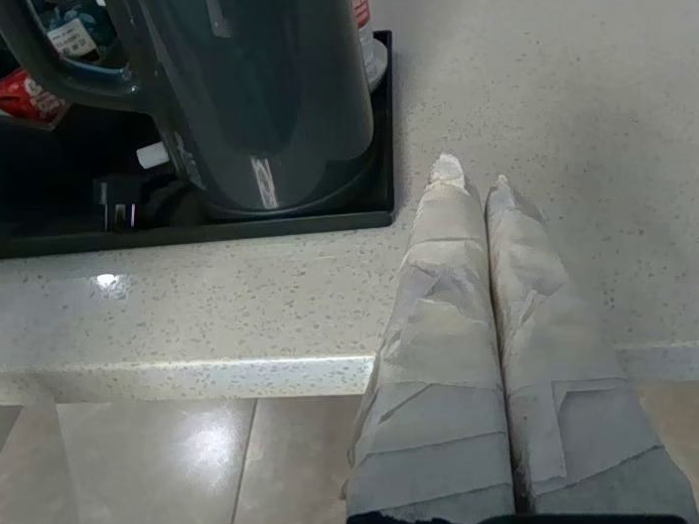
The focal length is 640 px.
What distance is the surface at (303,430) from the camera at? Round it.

The camera is 128 cm from the surface at (303,430).

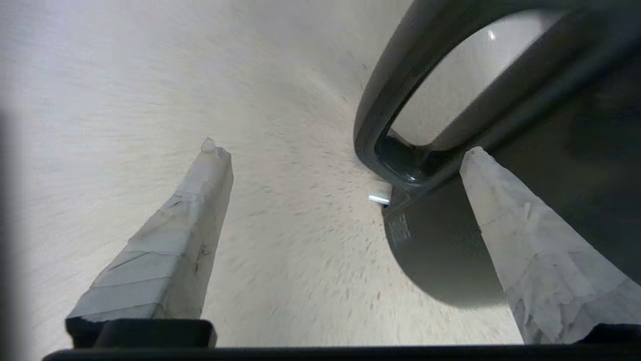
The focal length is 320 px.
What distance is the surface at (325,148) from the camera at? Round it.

The camera is 27 cm from the surface at (325,148).

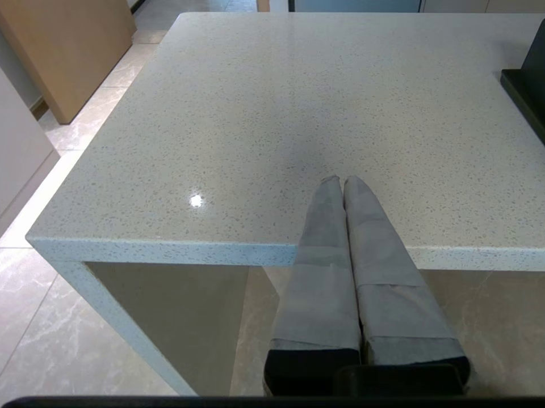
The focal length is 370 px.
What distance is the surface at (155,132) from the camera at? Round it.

The camera is 50 cm from the surface at (155,132).

